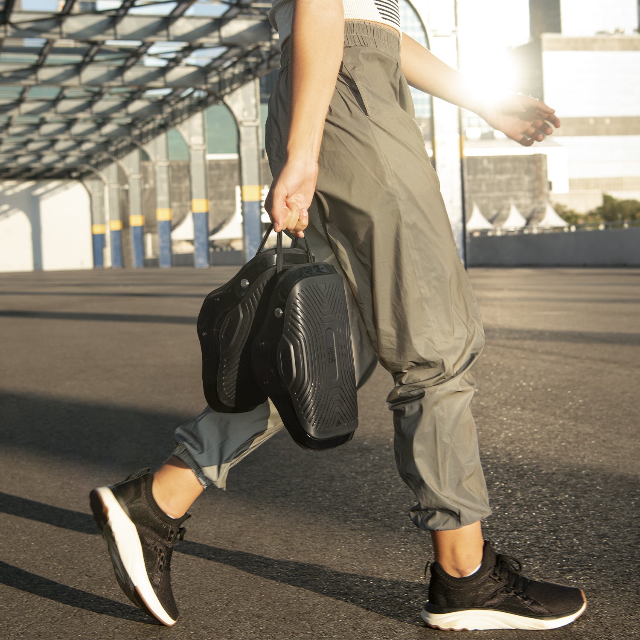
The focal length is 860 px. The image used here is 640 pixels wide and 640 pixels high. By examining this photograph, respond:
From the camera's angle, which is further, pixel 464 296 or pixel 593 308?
pixel 593 308

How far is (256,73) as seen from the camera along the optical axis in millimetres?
25062

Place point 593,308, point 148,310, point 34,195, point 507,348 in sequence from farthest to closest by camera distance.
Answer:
point 34,195 → point 148,310 → point 593,308 → point 507,348

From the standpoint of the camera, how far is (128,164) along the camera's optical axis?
41.8m

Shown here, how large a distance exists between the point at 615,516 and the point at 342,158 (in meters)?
1.36

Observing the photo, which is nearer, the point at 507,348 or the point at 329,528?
the point at 329,528

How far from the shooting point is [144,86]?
26.5m

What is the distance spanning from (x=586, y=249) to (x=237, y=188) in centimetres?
4099

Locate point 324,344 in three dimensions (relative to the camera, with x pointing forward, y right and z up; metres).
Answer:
(1.60, 0.01, -0.05)

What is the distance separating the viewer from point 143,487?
1.77m

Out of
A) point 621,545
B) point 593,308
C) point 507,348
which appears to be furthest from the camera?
point 593,308

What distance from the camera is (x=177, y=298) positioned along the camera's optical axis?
13625mm

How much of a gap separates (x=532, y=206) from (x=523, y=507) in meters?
75.9

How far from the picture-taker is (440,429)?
161cm

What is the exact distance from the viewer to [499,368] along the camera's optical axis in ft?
17.6

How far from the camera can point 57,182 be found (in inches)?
2023

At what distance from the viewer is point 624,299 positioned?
1016 centimetres

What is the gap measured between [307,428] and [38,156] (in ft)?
150

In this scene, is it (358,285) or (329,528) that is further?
(329,528)

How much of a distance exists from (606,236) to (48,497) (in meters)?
19.8

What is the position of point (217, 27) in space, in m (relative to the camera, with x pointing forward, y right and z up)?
(21.39, -2.53, 7.24)

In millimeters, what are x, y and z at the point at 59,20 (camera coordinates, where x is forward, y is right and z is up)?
(20125, -6077, 6972)

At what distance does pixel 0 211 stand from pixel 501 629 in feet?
172
